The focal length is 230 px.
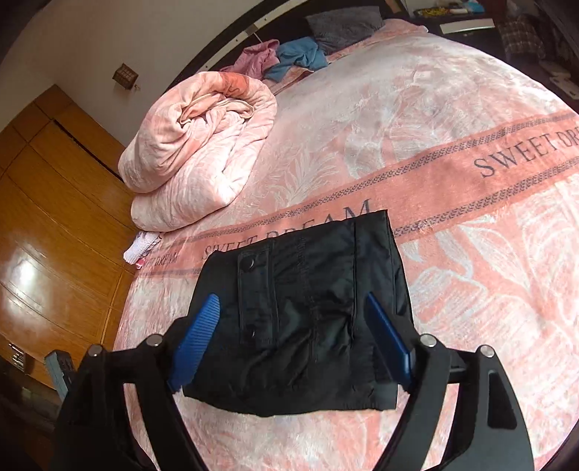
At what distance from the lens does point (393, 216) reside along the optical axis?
27.8cm

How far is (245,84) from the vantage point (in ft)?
2.16

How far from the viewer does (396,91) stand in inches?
16.93

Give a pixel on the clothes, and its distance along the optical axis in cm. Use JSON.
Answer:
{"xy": [291, 57], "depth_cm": 94.0}

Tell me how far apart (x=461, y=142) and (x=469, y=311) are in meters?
0.25

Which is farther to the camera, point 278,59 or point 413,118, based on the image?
point 278,59

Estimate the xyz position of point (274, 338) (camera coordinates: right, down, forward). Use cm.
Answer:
(-1.5, 10.1, 20.9)

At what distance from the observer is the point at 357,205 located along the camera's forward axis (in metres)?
0.33

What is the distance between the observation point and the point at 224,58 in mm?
1214

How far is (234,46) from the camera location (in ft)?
3.77

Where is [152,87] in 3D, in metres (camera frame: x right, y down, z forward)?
(-1.201, -1.298, 1.410)

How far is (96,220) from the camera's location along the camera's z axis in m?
1.55

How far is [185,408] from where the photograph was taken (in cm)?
30.7

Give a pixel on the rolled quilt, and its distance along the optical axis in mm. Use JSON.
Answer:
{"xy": [195, 152], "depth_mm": 596}

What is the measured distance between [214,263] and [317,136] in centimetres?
39.1

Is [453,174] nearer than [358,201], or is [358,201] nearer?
[453,174]

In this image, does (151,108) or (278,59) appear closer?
(151,108)

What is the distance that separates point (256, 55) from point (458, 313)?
150.0 centimetres

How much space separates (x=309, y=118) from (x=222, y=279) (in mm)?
535
